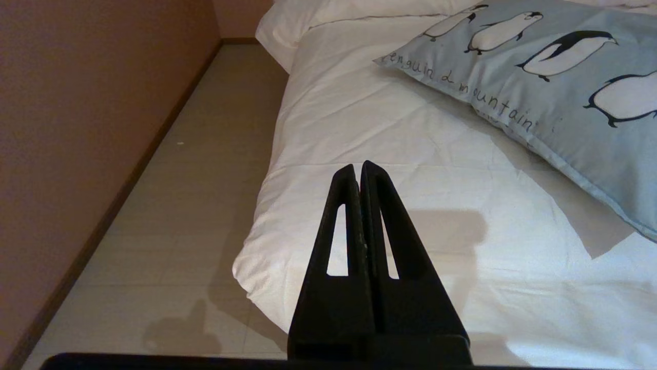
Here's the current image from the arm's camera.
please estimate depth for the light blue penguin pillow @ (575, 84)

447 mm

